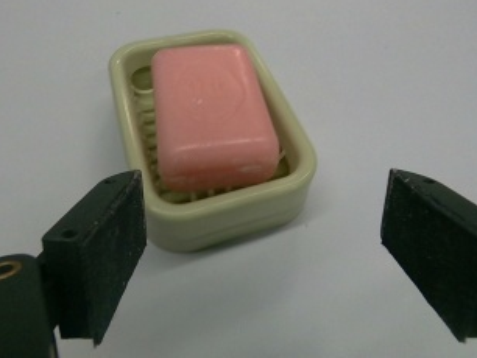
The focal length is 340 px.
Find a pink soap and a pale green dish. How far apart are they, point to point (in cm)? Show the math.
Pink soap: pixel (214, 115), depth ~ 15.2 cm
Pale green dish: pixel (292, 190), depth ~ 14.8 cm
Offset in the image plane ~ 4.8 cm
Depth offset = 15.2 - 14.8 = 0.4 cm
Total distance = sqrt(offset in the image plane**2 + depth offset**2) = sqrt(4.8**2 + 0.4**2) = 4.8 cm
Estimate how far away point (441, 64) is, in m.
0.248
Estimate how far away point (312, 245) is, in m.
0.164
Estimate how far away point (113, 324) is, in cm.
14.1
